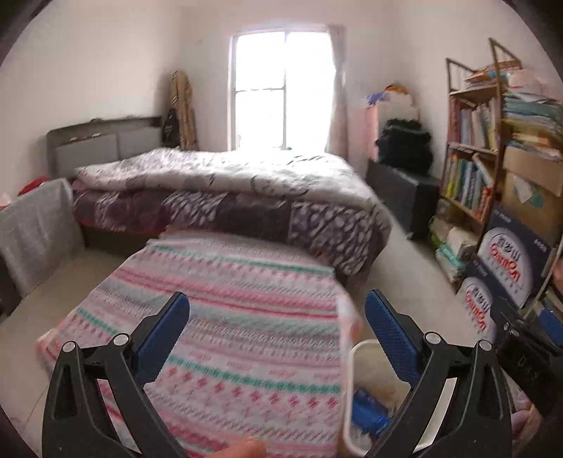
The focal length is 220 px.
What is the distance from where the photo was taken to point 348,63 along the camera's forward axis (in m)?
1.91

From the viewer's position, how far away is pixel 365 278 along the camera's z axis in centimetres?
69.2

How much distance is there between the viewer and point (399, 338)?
71mm

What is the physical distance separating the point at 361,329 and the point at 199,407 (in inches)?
14.16

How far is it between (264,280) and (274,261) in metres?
0.08

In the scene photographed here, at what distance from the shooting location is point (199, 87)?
235.4cm

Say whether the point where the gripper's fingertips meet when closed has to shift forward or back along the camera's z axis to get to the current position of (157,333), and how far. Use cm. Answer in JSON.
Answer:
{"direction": "back", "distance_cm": 5.7}

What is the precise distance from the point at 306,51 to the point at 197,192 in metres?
2.51

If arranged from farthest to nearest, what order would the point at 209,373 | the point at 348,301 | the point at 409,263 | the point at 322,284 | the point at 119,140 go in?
the point at 119,140 → the point at 409,263 → the point at 322,284 → the point at 348,301 → the point at 209,373

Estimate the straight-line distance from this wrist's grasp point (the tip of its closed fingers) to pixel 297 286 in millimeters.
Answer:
374

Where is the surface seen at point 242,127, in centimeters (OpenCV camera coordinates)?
(-45.9, -141.2, 263.5)

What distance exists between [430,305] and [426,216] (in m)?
0.63

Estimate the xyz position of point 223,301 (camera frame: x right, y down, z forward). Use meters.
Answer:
(-0.115, 0.147, 0.442)

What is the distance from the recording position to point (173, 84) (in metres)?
2.04

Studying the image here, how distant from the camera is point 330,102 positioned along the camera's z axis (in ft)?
7.08

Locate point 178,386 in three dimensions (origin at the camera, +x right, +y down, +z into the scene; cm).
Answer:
(-15.6, 24.2, 25.3)

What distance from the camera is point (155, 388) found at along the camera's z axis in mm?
241

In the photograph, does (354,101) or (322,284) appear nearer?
(322,284)

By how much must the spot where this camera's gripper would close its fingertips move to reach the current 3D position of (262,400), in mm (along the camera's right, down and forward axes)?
(-21, 211, 120)

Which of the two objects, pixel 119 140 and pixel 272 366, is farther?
pixel 119 140

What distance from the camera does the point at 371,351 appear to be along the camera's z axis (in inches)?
13.58

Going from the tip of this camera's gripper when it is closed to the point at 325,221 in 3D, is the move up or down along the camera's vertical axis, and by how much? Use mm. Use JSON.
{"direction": "up", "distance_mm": 74}

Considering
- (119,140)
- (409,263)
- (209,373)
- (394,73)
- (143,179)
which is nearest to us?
(209,373)

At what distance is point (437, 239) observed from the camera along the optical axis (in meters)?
1.01

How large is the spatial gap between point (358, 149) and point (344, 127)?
32.2 centimetres

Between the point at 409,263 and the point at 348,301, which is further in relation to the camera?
the point at 409,263

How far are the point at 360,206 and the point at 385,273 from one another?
0.45 m
